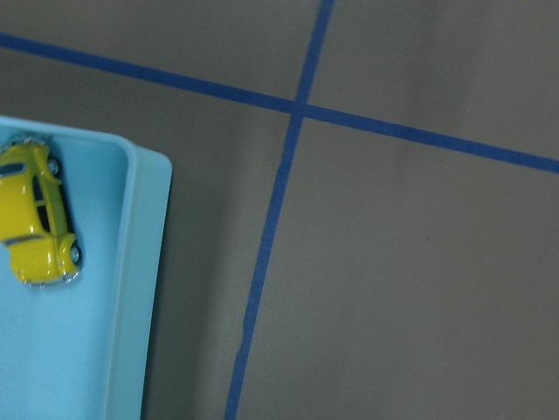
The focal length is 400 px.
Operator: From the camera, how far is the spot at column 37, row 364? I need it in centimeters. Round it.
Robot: 34 cm.
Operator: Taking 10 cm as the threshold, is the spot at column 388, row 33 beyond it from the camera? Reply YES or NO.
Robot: YES.
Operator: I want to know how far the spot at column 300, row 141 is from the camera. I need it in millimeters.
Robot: 323 mm.
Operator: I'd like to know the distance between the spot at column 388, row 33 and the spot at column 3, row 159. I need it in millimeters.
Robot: 310 mm.
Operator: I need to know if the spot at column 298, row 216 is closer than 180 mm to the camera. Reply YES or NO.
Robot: NO.
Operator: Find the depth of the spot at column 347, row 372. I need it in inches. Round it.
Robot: 13 in.
